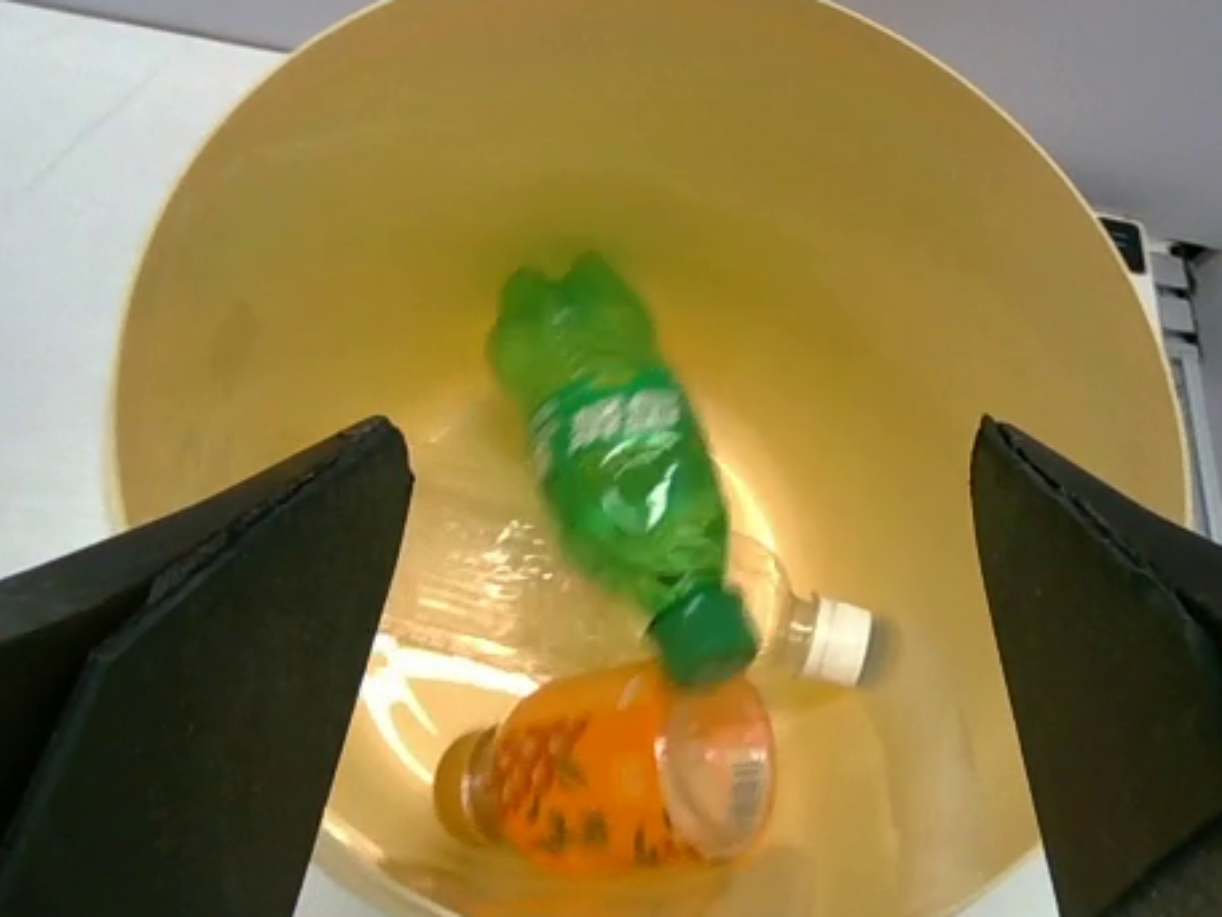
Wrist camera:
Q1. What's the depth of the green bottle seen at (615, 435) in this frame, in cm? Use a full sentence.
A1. The camera depth at the green bottle seen at (615, 435) is 32.9 cm.

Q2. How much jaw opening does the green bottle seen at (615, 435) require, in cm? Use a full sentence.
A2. The green bottle seen at (615, 435) has a width of 5.1 cm.

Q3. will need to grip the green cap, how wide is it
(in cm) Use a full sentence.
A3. A grasp on the green cap requires a jaw opening of about 2.9 cm.

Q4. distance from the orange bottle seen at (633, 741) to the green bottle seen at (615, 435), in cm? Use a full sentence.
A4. The real-world distance between the orange bottle seen at (633, 741) and the green bottle seen at (615, 435) is approximately 9.0 cm.

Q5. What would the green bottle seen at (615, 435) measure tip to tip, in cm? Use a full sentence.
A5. End to end, the green bottle seen at (615, 435) spans about 14.2 cm.

